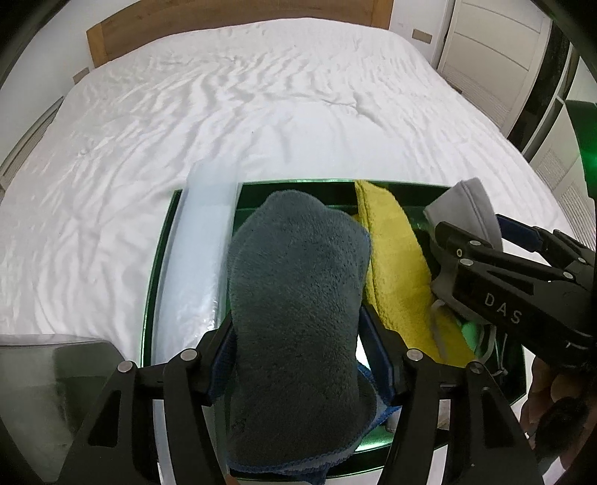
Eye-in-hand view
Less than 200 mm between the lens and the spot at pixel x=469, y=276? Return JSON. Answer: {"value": true}
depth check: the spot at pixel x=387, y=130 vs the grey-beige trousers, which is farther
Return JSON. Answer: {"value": null}
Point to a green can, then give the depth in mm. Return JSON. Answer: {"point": null, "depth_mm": null}
